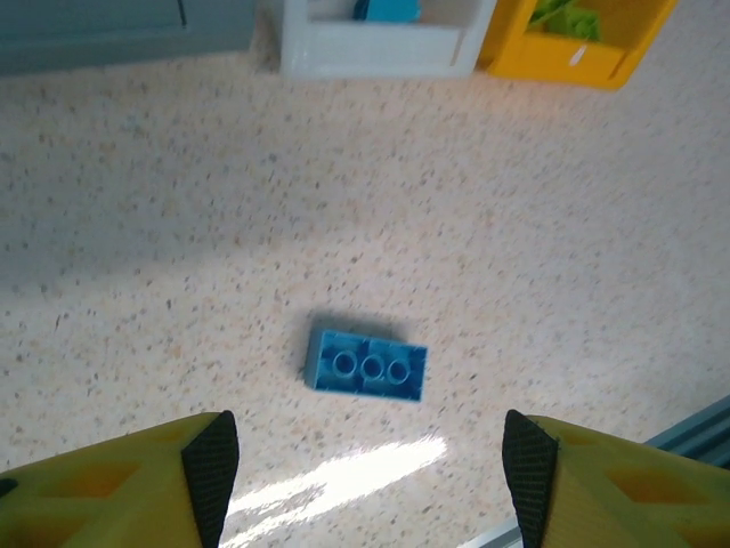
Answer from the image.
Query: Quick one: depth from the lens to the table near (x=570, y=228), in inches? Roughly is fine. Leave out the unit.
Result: 13
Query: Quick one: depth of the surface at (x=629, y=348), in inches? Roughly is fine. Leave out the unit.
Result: 14
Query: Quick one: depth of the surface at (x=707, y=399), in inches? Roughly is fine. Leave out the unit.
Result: 15
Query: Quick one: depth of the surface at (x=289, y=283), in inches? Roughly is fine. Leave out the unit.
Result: 10
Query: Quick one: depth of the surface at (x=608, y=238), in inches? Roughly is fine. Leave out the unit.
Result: 14
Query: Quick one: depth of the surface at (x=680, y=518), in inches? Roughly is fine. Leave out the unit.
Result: 2
